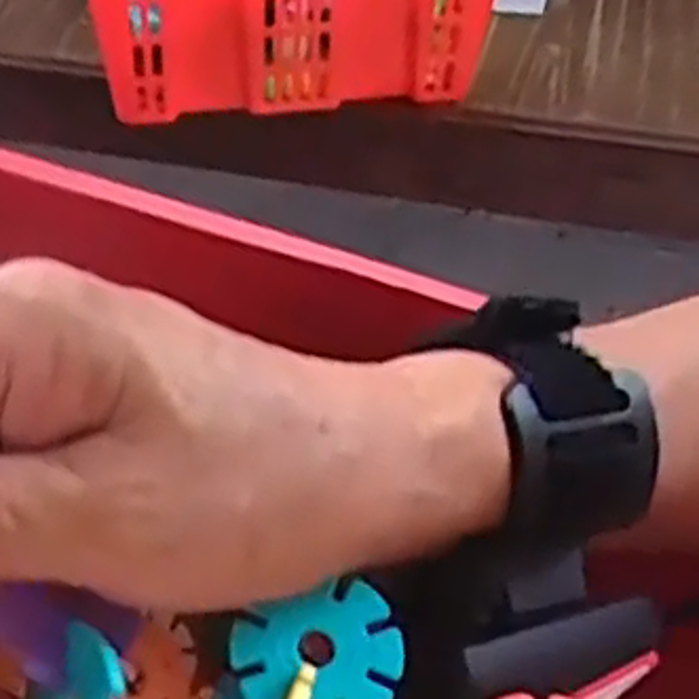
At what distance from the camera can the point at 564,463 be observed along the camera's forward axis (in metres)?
0.24

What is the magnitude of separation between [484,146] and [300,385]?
0.70 meters

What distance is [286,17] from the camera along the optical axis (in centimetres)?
85.0

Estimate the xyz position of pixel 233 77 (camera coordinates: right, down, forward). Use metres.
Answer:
(-0.086, -0.202, 0.879)

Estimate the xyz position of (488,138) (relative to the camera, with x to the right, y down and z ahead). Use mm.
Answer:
(101, -156, 898)

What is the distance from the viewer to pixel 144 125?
90.4 centimetres

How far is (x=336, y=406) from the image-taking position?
0.719 feet

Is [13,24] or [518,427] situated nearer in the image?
[518,427]

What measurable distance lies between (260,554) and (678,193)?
0.75 meters

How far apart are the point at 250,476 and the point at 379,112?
0.73m

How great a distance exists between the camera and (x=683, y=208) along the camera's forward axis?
899 mm

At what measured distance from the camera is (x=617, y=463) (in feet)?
0.81

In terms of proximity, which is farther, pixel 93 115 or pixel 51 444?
pixel 93 115

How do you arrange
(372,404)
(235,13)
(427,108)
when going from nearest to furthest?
(372,404) → (235,13) → (427,108)

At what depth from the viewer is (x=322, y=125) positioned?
912mm

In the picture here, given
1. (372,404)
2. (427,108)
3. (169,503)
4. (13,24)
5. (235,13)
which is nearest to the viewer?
(169,503)

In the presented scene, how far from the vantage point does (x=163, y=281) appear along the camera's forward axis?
12.21 inches

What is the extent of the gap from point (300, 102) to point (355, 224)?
0.442 feet

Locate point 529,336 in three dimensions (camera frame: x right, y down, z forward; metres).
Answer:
(0.035, -0.003, 0.246)

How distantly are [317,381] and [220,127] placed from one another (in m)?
0.72

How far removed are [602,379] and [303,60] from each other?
0.66 m

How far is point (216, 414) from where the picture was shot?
19.9cm

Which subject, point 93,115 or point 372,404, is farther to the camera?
point 93,115
